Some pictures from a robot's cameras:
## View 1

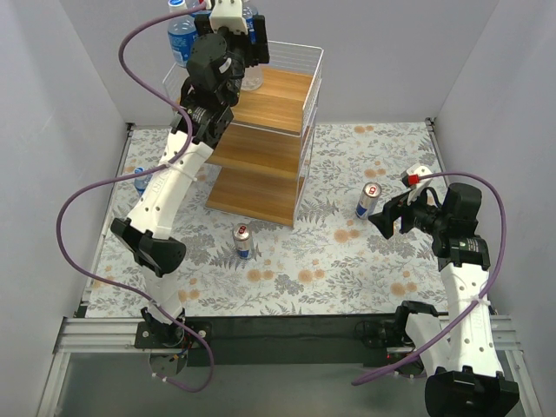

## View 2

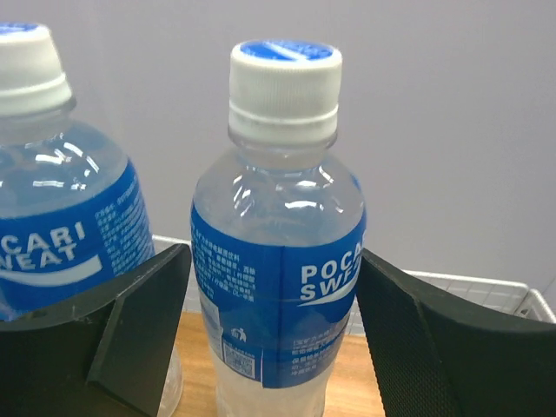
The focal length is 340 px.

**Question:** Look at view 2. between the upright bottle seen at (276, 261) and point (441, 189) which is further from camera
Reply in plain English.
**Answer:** Between the upright bottle seen at (276, 261) and point (441, 189), the more distant from the lens is point (441, 189).

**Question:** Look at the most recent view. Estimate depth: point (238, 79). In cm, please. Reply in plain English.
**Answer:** From where the picture was taken, point (238, 79) is about 8.8 cm away.

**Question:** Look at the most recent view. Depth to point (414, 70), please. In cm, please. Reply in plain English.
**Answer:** Point (414, 70) appears at a camera distance of 37.1 cm.

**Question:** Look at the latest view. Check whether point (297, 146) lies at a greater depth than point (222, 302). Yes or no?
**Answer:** no

